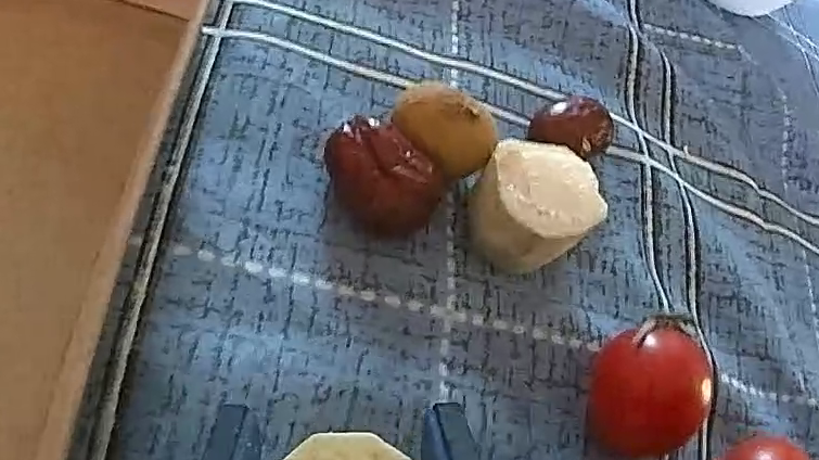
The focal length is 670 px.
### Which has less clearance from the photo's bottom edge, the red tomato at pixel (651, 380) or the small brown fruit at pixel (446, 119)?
the red tomato

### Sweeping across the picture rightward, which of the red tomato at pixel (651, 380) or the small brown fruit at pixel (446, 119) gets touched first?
the small brown fruit

